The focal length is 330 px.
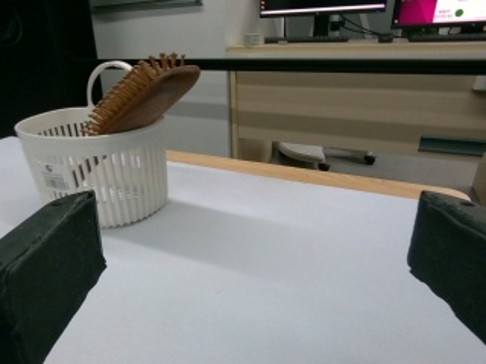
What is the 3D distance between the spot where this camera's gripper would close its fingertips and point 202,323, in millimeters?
147

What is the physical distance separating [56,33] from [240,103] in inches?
33.82

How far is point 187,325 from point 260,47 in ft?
4.385

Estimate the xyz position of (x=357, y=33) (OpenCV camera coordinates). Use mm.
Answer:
(613, -795, 1799)

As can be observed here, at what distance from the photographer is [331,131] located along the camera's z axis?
1.444m

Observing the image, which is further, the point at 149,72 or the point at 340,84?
the point at 340,84

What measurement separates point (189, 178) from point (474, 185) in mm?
1773

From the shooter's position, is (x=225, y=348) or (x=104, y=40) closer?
(x=225, y=348)

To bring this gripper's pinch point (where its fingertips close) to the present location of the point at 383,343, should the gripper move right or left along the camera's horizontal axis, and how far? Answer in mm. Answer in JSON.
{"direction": "right", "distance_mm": 86}

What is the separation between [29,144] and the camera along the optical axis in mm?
301

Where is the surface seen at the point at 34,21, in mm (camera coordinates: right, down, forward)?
(-906, -696, 1370)

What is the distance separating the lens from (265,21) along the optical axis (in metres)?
1.828

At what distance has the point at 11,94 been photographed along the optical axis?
139.5 cm

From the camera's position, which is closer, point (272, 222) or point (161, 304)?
point (161, 304)

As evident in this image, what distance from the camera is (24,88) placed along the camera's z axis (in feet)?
4.708

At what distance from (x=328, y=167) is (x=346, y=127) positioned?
60.8 cm

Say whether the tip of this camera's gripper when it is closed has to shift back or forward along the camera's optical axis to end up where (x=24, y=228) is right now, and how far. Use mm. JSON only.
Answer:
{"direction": "back", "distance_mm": 43}

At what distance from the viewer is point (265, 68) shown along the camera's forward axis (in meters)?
1.106

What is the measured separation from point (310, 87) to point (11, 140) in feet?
3.617

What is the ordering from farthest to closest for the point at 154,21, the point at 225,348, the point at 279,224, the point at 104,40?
the point at 104,40 → the point at 154,21 → the point at 279,224 → the point at 225,348

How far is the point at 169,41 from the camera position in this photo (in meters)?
1.508

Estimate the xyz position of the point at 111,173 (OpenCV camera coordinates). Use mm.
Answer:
(-125, -8, 308)

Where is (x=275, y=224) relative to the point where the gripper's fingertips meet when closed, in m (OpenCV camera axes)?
(0.031, 0.038, 0.227)

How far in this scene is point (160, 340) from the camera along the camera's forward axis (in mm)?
211

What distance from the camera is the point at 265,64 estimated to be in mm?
1098

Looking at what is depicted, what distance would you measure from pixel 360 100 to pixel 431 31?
1.509ft

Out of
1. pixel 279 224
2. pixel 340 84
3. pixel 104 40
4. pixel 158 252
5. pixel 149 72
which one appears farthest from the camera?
pixel 104 40
